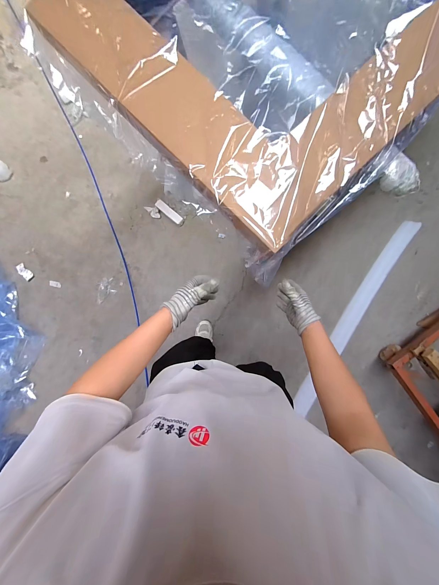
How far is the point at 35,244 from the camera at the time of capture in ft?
4.724

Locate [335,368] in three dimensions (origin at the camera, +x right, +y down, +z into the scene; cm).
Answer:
(22.0, 14.5, 44.5)

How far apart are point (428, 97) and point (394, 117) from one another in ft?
0.327

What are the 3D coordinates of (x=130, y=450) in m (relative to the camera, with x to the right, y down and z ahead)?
(-0.085, 0.151, 0.225)

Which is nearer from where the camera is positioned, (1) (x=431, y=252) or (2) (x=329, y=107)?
(2) (x=329, y=107)

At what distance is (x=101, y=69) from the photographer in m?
0.556

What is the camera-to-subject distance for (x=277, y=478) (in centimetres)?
22.6

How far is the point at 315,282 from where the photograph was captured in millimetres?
1484

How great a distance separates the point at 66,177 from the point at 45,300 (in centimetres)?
79.1

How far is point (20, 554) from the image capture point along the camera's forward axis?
0.142m

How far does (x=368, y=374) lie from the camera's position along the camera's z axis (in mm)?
1386

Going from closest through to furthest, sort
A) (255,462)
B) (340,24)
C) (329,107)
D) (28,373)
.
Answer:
(255,462) < (329,107) < (340,24) < (28,373)

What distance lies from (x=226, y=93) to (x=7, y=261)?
5.000 feet

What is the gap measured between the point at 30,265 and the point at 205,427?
1.642 metres

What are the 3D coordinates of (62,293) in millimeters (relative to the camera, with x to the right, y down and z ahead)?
(-939, 7, 1411)

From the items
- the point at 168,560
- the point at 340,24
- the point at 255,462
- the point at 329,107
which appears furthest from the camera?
the point at 340,24

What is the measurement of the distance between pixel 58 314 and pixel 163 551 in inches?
59.85

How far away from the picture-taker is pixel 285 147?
517 mm

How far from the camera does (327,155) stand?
51.1 cm

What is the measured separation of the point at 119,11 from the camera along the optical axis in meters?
0.536

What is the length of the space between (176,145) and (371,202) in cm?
134.0

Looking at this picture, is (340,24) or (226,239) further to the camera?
(226,239)

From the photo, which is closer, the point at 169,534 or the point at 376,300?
the point at 169,534
